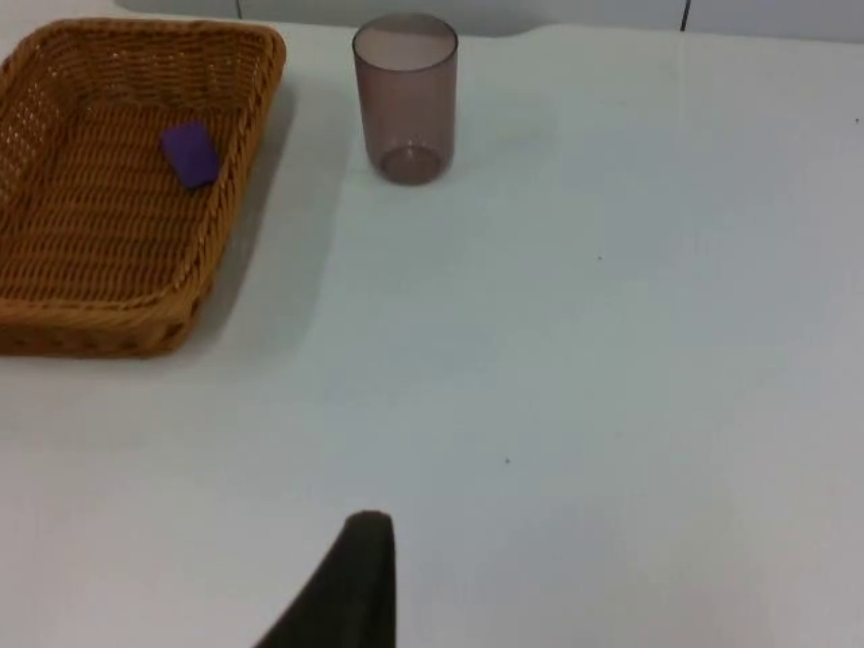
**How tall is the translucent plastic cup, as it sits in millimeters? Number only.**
99

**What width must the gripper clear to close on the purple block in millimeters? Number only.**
31

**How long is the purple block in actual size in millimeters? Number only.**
45

